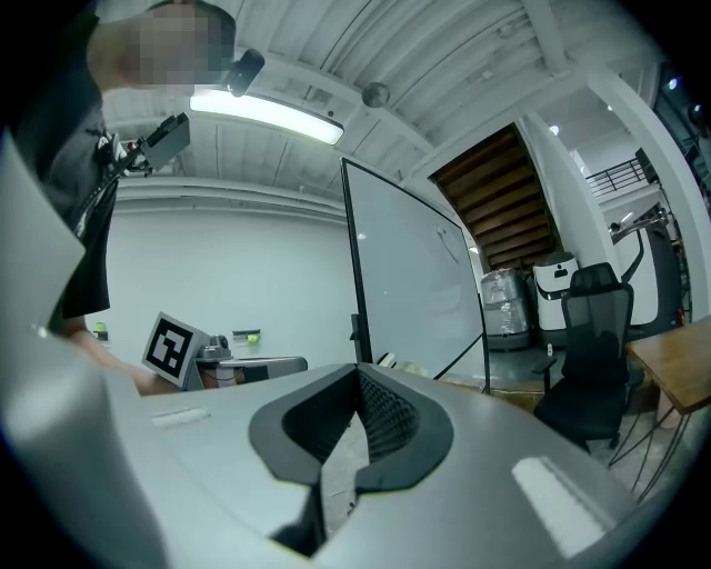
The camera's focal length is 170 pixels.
Input: Along the viewing direction, how far away is the whiteboard at (411, 288)? No need to be exact.
Output: 0.6 metres
Input: Distance of the point at (274, 231) from the lens? No need to be exact.
Output: 2.0 metres
Input: Give the depth of the point at (203, 243) relative to the camera. No need to be exact.
Output: 1.5 metres
Input: Quick one: the point at (489, 343) or the point at (247, 149), which is farther out from the camera?
Output: the point at (489, 343)
Input: Compute the norm of the vector from the point at (489, 343) to the whiteboard at (411, 288). No need to be exact.
Output: 2.1 metres
